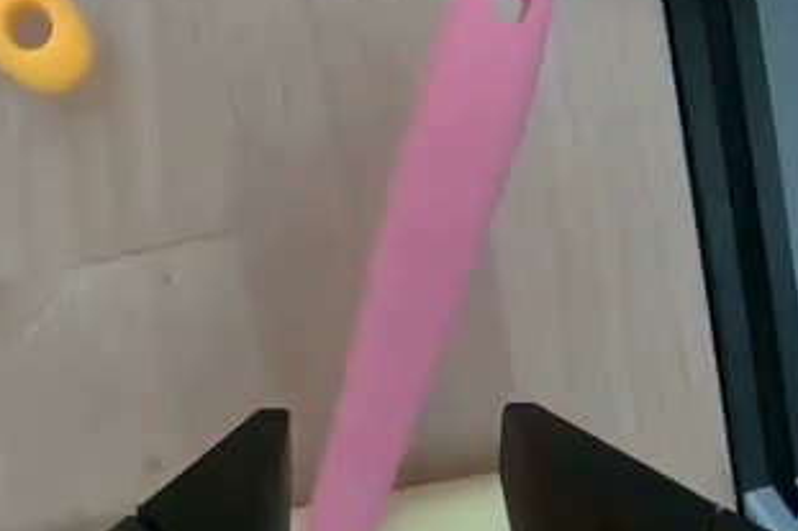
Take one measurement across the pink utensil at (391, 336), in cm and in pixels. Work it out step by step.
Real size ≈ 1.4 cm
Endpoints: (354, 325), (439, 352)
Apparent size = √((439 − 354)² + (352 − 325)²) = 89 px
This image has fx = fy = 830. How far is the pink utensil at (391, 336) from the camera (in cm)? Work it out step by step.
Depth = focal length × real size ÷ apparent size = 830 × 1.4 ÷ 89 = 13.1 cm
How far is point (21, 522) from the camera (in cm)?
14.8
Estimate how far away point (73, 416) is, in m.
0.149
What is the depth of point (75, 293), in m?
0.147
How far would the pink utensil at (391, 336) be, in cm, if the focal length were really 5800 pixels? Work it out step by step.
Depth = focal length × real size ÷ apparent size = 5800 × 1.4 ÷ 89 = 91.2 cm
